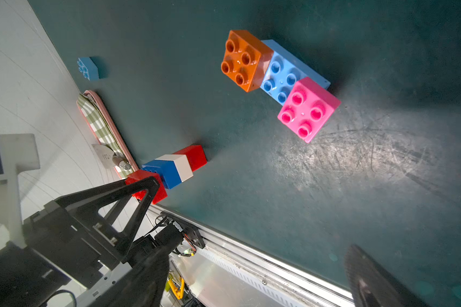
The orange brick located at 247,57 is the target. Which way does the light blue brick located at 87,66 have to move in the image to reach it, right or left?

right

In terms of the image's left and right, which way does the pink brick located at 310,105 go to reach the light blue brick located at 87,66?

left

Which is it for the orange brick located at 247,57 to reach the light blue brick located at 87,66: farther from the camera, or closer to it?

farther

